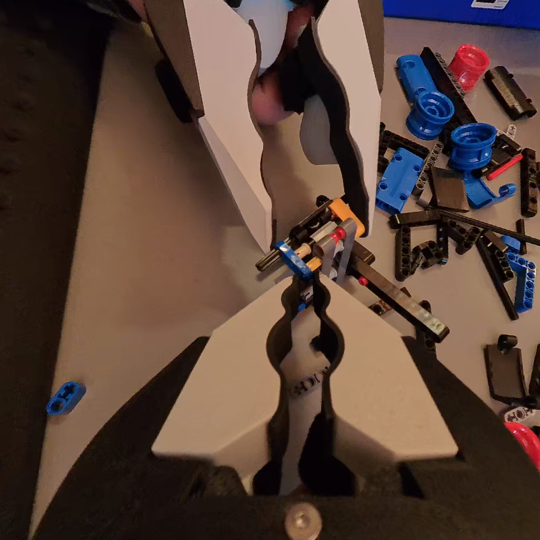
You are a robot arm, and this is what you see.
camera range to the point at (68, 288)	7.1 in
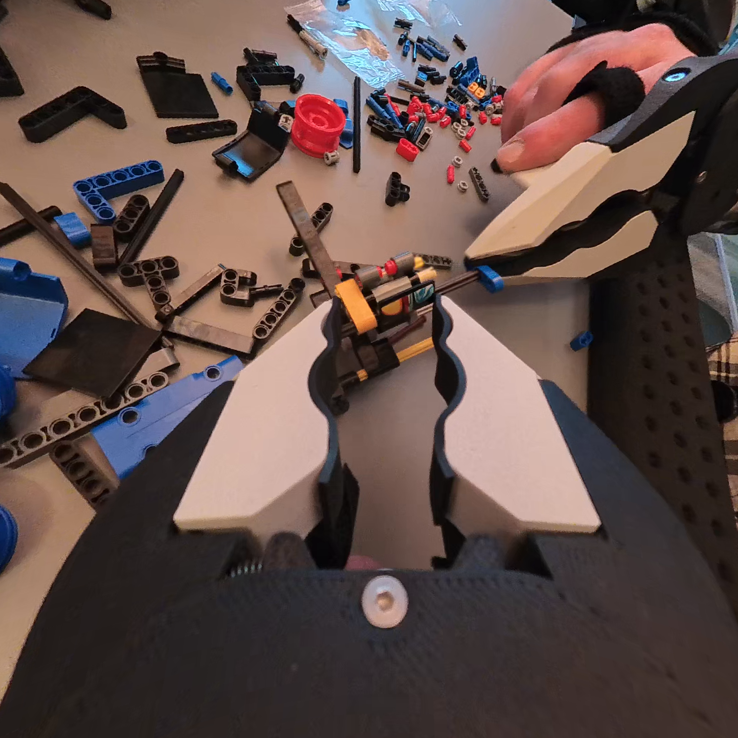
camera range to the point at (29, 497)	5.4 in
